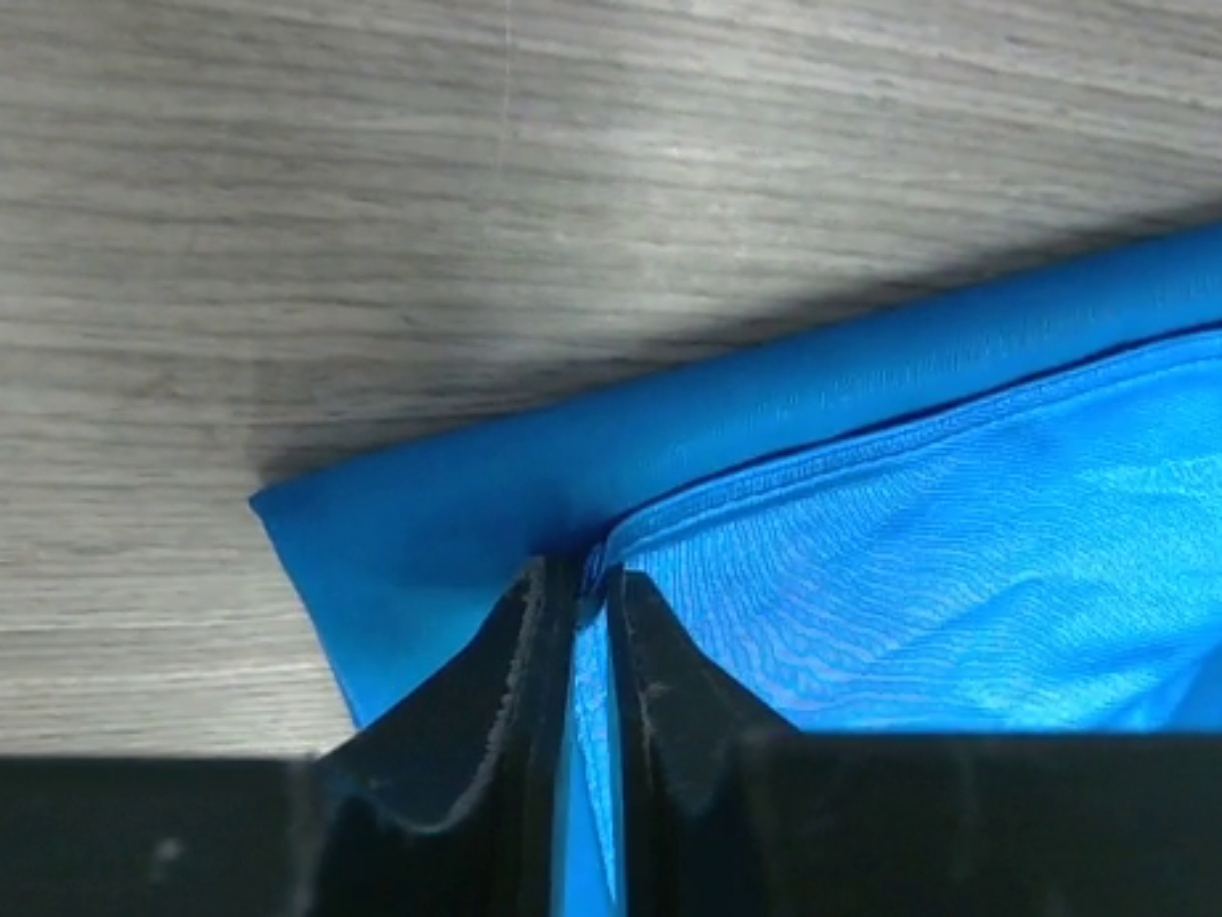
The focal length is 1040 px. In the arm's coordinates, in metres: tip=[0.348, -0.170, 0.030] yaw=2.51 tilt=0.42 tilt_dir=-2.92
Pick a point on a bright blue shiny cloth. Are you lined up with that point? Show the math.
Bright blue shiny cloth: pixel (1127, 488)
Where the gripper would land: (569, 551)
Offset right in the picture: about 0.103 m
Offset up in the picture: about -0.007 m, ignoring height (the point only appears above the landing spot because of the viewpoint)
Picture right, in the arm's axes = (cos(yaw), sin(yaw)) = (cos(2.51), sin(2.51)) = (-0.807, 0.590)
Picture up, in the arm's axes = (-sin(yaw), cos(yaw)) = (-0.590, -0.807)
Move = offset right * picture right + offset up * picture up = 0.103 * (-0.807, 0.590) + (-0.007) * (-0.590, -0.807) = (-0.079, 0.066) m
New position = tip + move = (0.348, -0.170) + (-0.079, 0.066) = (0.269, -0.104) m
Length of the move = sqrt((-0.079)^2 + 0.066^2) = 0.103 m
Lined up (within 0.02 m)? 0.103 >= 0.02, so no
